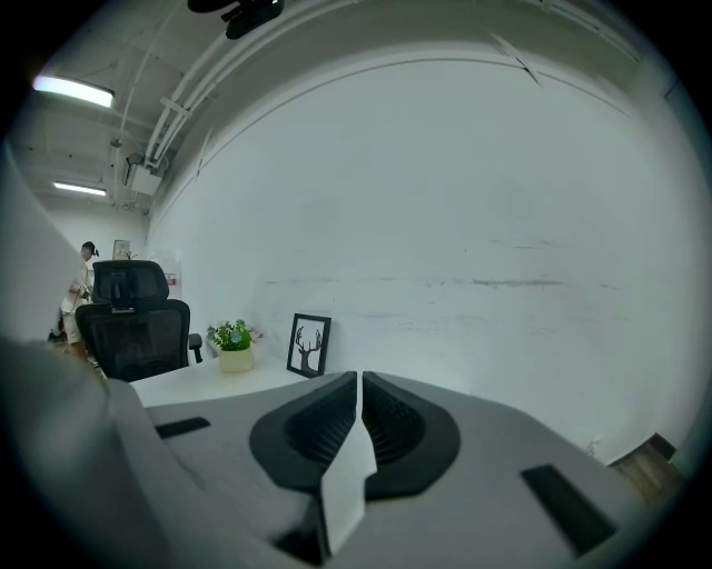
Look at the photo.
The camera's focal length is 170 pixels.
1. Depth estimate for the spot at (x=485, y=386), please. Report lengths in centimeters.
36.6 cm
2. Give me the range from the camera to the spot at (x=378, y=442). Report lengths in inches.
3.1 in
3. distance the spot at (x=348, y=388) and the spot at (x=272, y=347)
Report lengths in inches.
26.6 in
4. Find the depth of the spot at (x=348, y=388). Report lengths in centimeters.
9.2 cm
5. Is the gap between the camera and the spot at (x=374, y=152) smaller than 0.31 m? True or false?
false
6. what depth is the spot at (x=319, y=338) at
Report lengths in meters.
0.510 m
